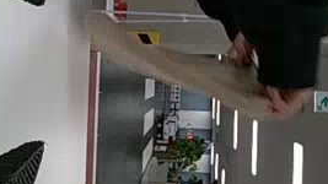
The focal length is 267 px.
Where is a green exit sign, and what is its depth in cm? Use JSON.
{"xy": [327, 102], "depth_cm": 281.8}
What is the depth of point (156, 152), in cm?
863.2
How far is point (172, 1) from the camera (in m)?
2.155
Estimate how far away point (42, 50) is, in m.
0.440
